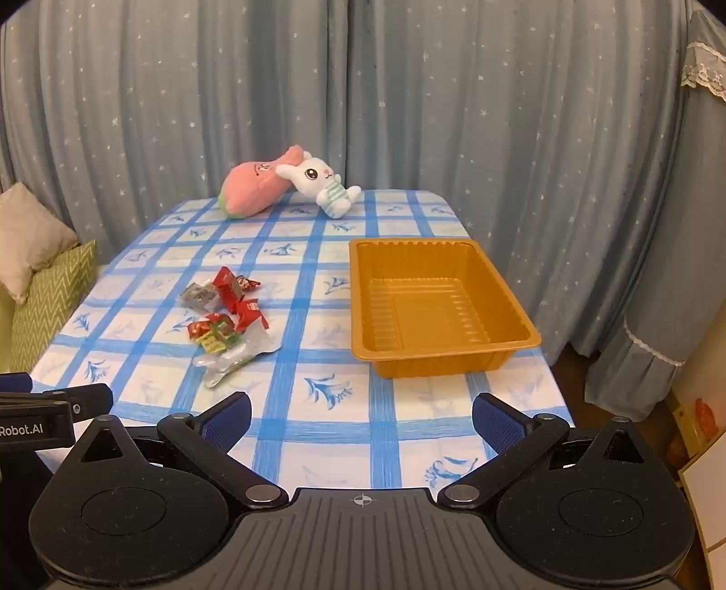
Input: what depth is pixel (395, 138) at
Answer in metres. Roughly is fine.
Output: 0.89 m
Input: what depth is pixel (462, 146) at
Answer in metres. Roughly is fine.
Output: 0.92 m
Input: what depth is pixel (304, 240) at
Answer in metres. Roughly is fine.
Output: 0.69 m
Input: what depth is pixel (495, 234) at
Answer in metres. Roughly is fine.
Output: 1.09 m
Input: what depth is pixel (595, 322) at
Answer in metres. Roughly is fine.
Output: 1.29 m
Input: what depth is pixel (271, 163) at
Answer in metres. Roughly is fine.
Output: 0.75 m
